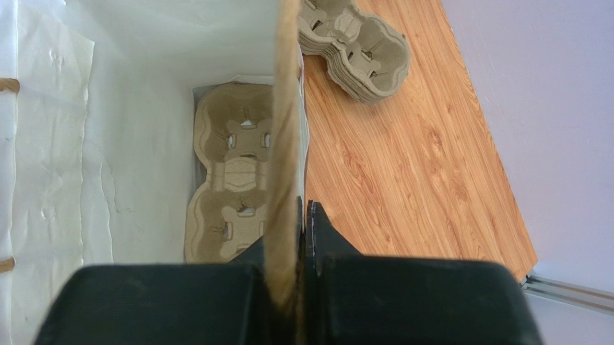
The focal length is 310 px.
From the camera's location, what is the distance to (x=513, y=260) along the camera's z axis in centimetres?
63.9

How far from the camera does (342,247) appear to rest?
8.9cm

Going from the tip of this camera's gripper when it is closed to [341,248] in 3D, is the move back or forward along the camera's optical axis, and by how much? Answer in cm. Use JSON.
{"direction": "back", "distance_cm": 6.1}

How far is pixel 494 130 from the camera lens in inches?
24.68

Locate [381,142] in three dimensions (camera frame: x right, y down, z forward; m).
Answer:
(0.130, -0.049, 0.512)

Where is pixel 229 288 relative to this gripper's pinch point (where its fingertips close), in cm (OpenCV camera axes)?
(-0.7, -0.5, -11.6)

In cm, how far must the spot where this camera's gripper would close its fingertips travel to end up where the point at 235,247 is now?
19.6

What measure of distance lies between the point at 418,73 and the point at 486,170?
0.811 feet

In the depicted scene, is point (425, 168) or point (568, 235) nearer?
point (425, 168)

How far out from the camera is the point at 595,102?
18.69 inches

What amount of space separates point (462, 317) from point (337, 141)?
1.476 ft

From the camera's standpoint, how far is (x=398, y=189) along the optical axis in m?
0.520

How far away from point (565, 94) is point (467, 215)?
0.256 m

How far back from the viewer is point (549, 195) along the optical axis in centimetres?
59.6

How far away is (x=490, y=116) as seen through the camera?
619 mm

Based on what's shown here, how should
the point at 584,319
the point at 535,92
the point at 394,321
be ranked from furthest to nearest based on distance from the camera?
the point at 584,319 → the point at 535,92 → the point at 394,321

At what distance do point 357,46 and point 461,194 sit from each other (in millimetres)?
342

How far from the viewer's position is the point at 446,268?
34 millimetres

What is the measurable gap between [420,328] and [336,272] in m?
0.010

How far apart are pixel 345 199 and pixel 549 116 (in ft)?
1.298

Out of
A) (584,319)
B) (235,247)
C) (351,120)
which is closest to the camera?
(235,247)

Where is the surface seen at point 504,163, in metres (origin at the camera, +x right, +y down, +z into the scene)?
(0.421, -0.017, 0.641)

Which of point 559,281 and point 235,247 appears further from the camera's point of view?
point 559,281

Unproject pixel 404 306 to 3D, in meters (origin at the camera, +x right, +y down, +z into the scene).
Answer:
(0.010, 0.014, 0.031)

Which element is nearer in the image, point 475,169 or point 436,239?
point 436,239

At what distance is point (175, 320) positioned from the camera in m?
0.030

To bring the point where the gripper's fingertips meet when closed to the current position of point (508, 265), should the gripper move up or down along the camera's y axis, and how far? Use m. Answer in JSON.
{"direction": "down", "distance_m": 0.177}
